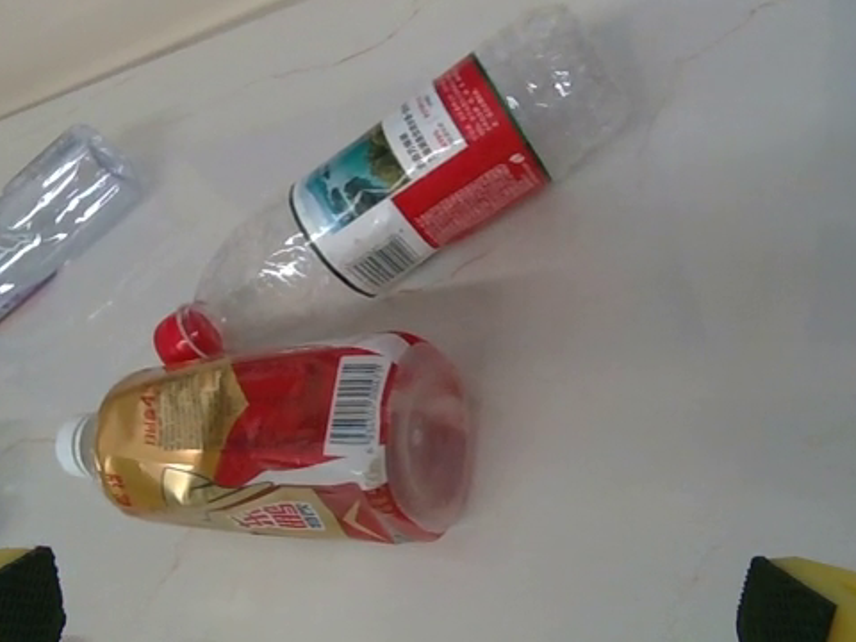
Question: If you crop this photo a little at a time from the top edge, which of the gold-and-red bottle located at (x=270, y=443) or the red-label bottle located at (x=395, y=193) gets cut off first?
A: the red-label bottle B: the gold-and-red bottle
Answer: A

Question: Which of the gold-and-red bottle located at (x=270, y=443) or the red-label bottle located at (x=395, y=193) survives longer if the picture is cropped downward from its top?
A: the red-label bottle B: the gold-and-red bottle
Answer: B

